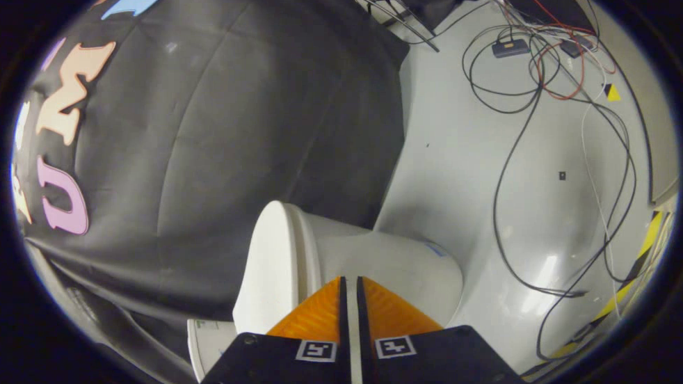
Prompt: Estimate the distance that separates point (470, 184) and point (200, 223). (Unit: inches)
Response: About 23.4 inches apart.

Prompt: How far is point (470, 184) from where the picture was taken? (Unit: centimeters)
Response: 35.9 centimeters or so.

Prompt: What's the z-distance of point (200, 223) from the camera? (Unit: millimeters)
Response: The depth is 461 millimeters.

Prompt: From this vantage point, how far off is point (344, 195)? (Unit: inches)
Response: About 22.1 inches from the camera.

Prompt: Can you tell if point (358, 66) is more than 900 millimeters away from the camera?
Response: no

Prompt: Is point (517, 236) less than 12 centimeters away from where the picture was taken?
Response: no

